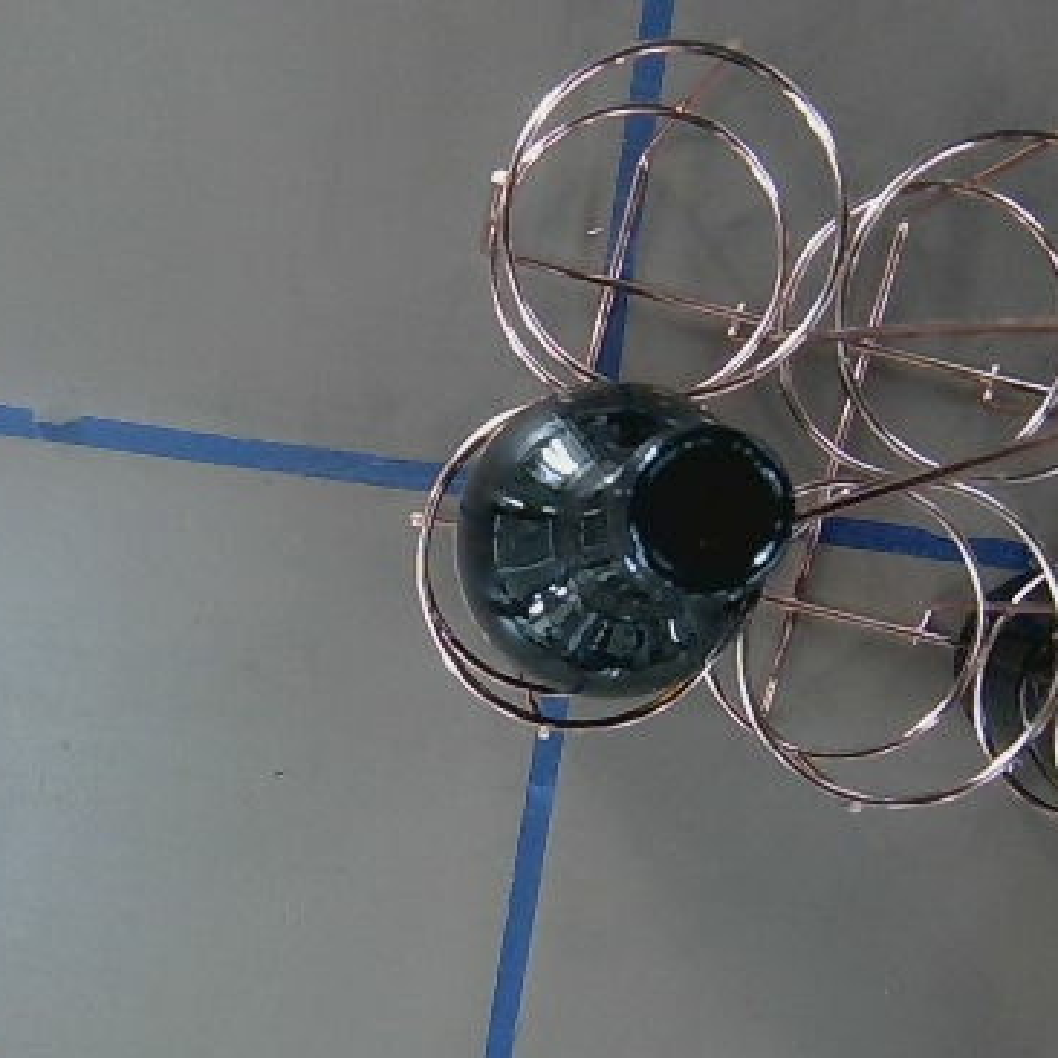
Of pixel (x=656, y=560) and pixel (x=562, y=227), pixel (x=656, y=560) is higher.
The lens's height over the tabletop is 46.0 centimetres.
